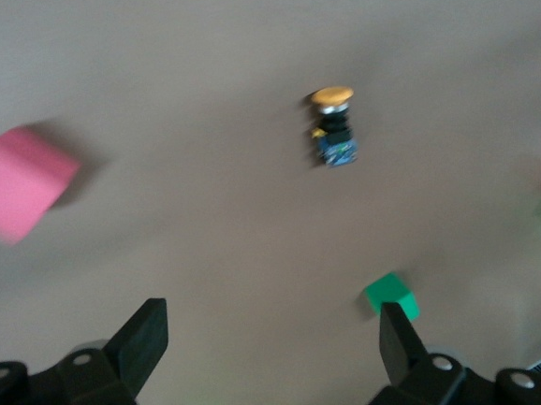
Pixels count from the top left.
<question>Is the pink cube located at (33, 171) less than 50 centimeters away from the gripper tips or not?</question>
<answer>yes</answer>
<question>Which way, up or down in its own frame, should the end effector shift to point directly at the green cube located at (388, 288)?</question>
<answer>down</answer>
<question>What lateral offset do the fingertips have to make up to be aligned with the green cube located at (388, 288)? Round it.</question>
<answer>14 centimeters right</answer>
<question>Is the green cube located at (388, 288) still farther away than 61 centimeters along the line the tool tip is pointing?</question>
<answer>no</answer>
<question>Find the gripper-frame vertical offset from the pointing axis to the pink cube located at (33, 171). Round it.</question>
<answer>6 centimeters up</answer>
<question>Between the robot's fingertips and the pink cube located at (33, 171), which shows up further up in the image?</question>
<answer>the pink cube located at (33, 171)</answer>
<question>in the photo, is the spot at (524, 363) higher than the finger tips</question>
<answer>no</answer>
